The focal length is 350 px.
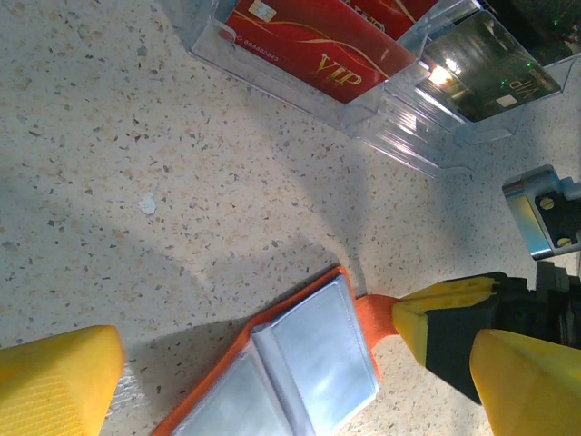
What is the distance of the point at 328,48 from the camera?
0.18 m

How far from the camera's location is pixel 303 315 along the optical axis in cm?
21.3

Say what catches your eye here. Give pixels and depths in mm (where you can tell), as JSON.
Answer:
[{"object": "clear tray", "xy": [398, 136]}, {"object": "credit cards", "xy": [312, 40], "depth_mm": 172}]

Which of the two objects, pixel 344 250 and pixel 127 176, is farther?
pixel 344 250

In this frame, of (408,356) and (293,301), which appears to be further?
(408,356)

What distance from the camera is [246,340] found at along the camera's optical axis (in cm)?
19.7

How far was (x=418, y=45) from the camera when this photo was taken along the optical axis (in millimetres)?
178

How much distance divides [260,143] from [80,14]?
0.322ft

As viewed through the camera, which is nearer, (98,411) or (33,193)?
(98,411)

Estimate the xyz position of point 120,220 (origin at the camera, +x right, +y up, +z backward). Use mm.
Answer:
(-79, -1, -164)

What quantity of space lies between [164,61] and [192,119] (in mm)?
29

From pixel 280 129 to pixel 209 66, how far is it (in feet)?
0.16

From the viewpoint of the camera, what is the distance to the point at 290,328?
0.21 metres

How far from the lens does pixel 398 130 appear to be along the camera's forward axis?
0.801ft

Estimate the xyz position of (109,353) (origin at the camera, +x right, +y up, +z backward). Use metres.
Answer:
(-0.046, -0.034, -0.088)

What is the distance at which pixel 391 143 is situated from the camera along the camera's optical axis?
24.2 cm

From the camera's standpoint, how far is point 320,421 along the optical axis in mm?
224

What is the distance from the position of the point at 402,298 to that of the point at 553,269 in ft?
0.30
